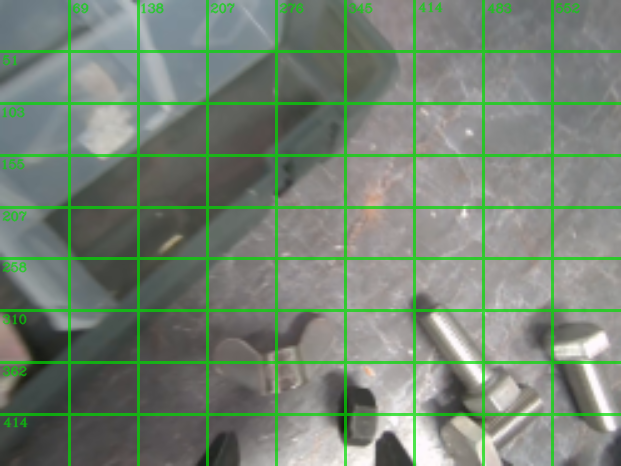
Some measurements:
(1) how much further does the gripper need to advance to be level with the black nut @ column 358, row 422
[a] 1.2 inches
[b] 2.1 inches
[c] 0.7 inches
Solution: [a] 1.2 inches
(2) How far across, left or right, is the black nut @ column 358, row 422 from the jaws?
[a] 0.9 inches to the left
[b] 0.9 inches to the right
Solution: [b] 0.9 inches to the right
